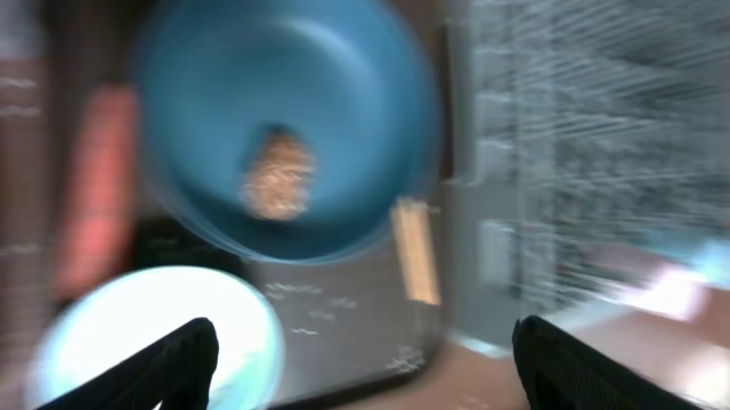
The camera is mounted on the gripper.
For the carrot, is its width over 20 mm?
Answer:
yep
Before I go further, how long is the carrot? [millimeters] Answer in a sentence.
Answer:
Along its longest axis, the carrot measures 128 mm.
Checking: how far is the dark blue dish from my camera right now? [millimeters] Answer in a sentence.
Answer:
By my estimate, the dark blue dish is 289 mm from the camera.
